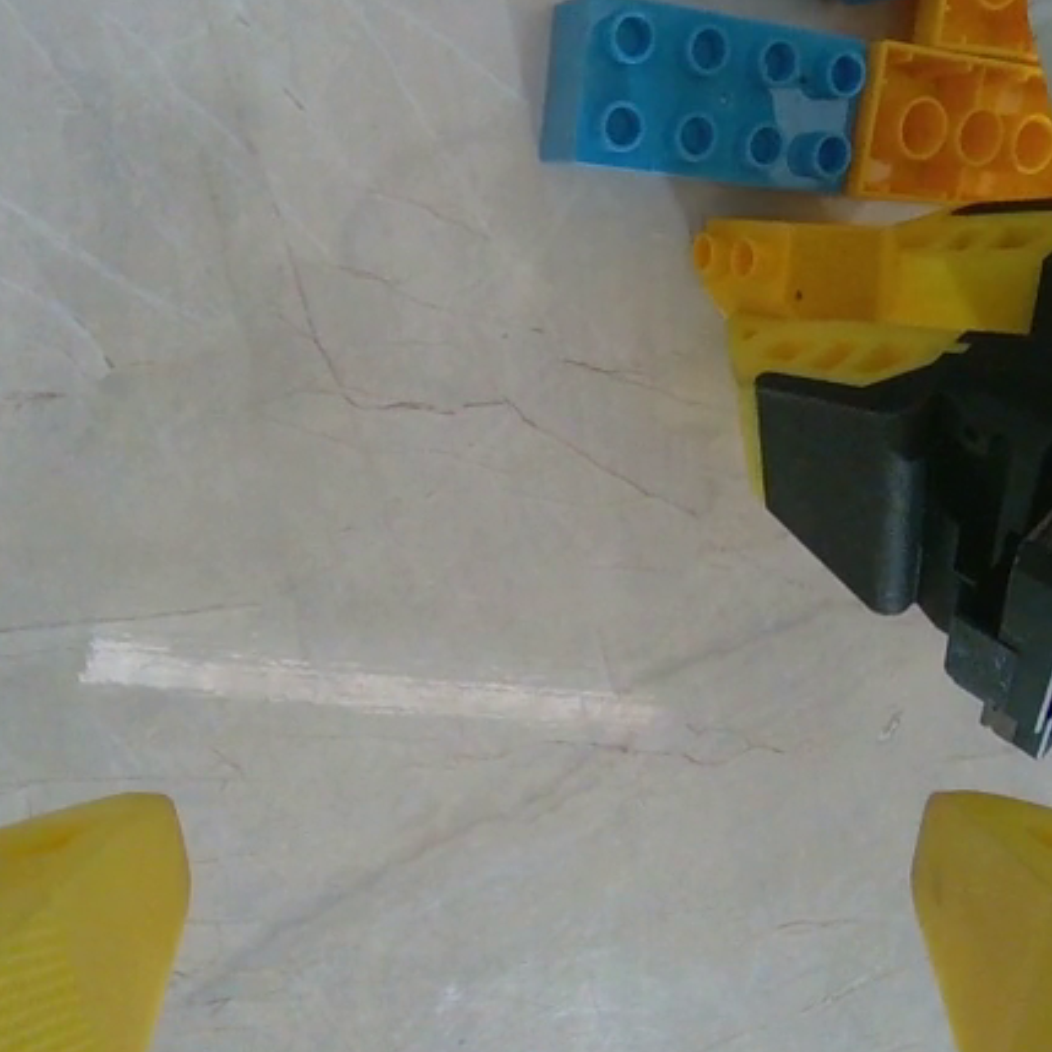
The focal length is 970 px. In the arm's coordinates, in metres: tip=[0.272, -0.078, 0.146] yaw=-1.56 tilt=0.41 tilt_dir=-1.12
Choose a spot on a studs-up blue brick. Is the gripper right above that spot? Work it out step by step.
Studs-up blue brick: pixel (658, 89)
Spot straight below the gripper: (328, 487)
Gap right in the picture ~ 0.065 m
Gap up in the picture ~ 0.080 m
Picture right, in the arm's axes = (cos(yaw), sin(yaw)) = (cos(-1.56), sin(-1.56)) = (0.011, -1.000)
Picture up, in the arm's axes = (-sin(yaw), cos(yaw)) = (1.000, 0.011)
Move = gap right * picture right + gap up * picture up = 0.065 * (0.011, -1.000) + 0.080 * (1.000, 0.011) = (0.081, -0.064) m
New position = tip + move = (0.272, -0.078) + (0.081, -0.064) = (0.353, -0.142) m
Length of the move = sqrt(0.081**2 + (-0.064)**2) = 0.103 m
Lined up (within 0.02 m)? 0.103 >= 0.02, so no
